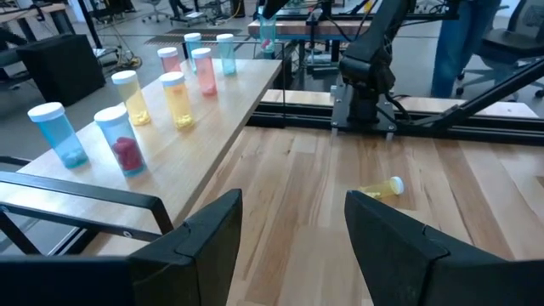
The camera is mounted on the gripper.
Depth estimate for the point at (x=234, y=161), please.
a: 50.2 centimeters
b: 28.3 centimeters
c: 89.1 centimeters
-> a
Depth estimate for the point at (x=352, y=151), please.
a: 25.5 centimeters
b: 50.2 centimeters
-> b
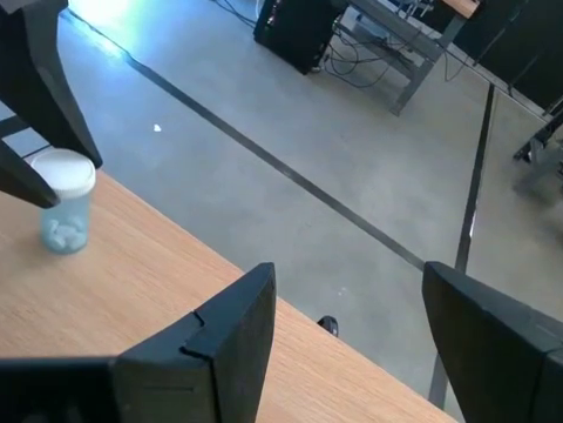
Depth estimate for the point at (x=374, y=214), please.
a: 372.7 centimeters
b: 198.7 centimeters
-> b
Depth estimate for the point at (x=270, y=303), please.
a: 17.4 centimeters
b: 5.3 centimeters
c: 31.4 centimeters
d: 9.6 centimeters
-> d
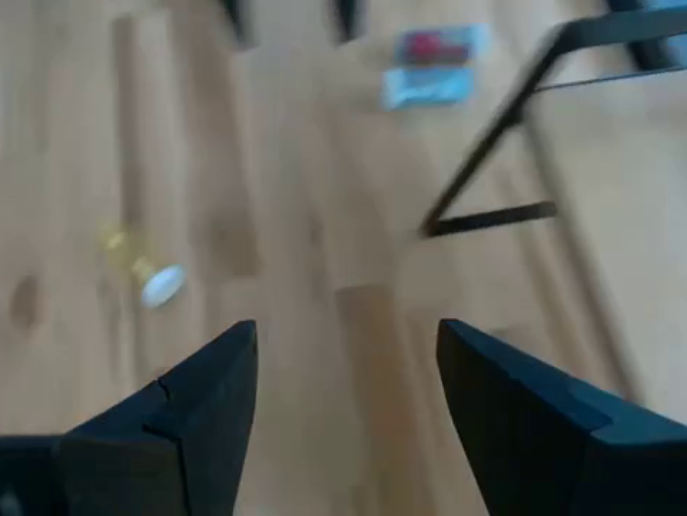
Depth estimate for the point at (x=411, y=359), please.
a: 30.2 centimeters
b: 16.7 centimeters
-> a
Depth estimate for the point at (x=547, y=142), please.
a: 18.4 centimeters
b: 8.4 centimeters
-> a
